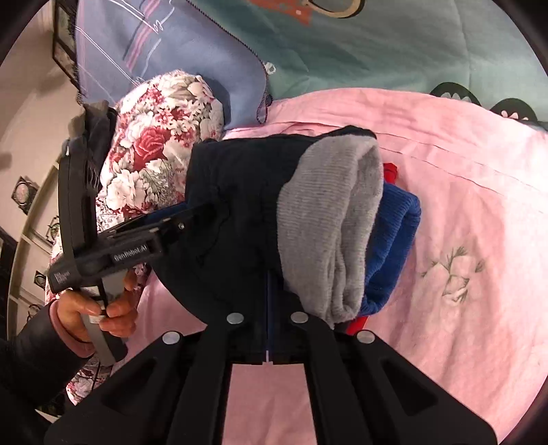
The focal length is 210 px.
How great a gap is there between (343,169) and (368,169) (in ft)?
0.047

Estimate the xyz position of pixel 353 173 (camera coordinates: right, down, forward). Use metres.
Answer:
(0.032, -0.020, 0.077)

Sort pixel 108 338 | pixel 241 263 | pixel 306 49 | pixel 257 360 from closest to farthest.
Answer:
pixel 257 360
pixel 241 263
pixel 108 338
pixel 306 49

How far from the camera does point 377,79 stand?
0.641 feet

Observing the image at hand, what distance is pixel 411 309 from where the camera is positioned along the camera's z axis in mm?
113

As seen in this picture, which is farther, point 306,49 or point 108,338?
point 306,49

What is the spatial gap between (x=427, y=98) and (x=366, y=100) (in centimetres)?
7.1

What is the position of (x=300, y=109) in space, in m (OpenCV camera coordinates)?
(0.037, -0.145, 0.238)

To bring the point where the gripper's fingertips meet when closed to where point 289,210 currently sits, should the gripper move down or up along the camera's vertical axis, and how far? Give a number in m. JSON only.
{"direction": "up", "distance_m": 0.042}

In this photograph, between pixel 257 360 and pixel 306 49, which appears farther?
pixel 306 49

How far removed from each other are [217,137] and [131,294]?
28.3 cm

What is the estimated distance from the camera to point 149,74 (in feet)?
1.163

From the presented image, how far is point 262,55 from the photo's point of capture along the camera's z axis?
24.6 centimetres

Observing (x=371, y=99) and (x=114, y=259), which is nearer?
(x=114, y=259)

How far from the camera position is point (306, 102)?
0.236 meters

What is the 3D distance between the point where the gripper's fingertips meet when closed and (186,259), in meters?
0.068

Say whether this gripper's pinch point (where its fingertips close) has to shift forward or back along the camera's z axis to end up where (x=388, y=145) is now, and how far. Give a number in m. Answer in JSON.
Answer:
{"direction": "forward", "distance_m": 0.038}

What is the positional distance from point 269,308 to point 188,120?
0.299 m

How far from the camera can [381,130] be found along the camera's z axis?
0.572ft

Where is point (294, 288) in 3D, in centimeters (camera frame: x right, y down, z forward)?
(1.0, 2.9, 9.2)

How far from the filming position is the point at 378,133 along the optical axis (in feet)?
0.579

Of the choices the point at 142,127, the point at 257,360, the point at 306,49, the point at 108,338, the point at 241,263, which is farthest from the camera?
the point at 142,127

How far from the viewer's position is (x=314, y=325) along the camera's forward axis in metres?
0.076

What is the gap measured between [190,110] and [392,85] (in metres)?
0.286

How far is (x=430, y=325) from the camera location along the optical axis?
0.327 feet

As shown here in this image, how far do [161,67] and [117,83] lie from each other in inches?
12.98

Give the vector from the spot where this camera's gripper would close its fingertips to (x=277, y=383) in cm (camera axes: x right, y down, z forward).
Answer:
(0.4, 9.5, 0.8)
